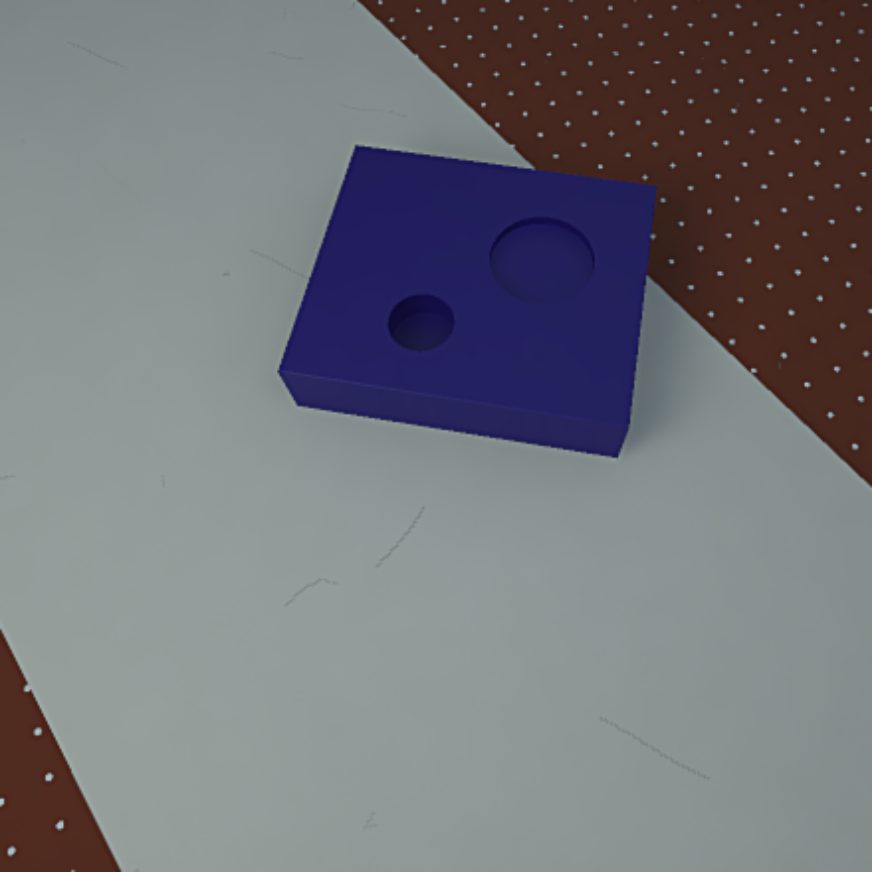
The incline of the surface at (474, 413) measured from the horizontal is 89°.
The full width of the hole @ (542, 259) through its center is 1.4in.
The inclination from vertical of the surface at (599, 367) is 90°.
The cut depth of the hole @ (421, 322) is 0.4in.
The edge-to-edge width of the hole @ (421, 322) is 0.8in.
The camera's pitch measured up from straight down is 23°.
